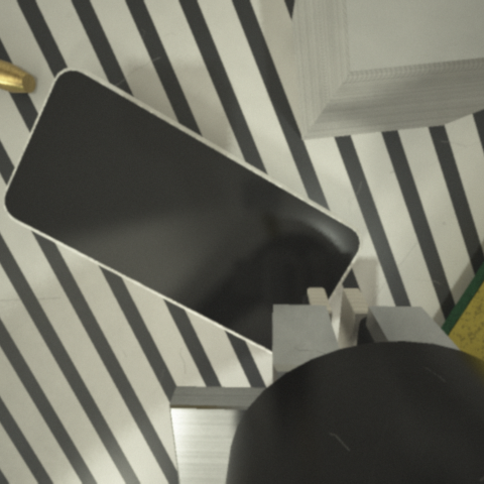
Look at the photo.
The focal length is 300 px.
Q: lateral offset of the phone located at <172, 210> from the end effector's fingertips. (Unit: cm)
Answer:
left 6.6 centimeters
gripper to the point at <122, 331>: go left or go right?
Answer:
left
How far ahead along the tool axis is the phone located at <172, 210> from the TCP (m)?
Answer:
approx. 0.027 meters
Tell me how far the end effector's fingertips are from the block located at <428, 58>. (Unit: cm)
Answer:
approx. 8.6 centimeters
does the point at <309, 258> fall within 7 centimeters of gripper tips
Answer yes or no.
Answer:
yes
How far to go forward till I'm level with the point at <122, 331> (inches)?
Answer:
approx. 0.9 inches
